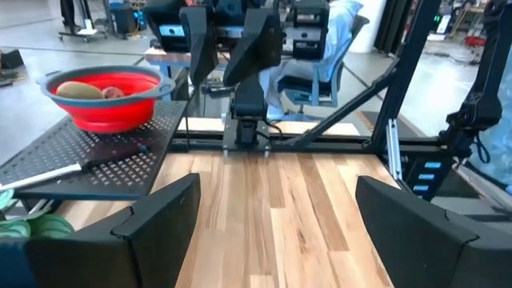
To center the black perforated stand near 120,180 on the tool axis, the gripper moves 20.6 centimetres left and 11.5 centimetres down.
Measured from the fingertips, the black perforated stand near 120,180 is 33.0 centimetres away.
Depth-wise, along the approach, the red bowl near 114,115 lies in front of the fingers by 32.3 centimetres.
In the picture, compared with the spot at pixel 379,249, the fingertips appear higher.
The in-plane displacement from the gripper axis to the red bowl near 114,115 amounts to 24.9 centimetres left and 4.3 centimetres down.
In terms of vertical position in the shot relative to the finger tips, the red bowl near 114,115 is further up.
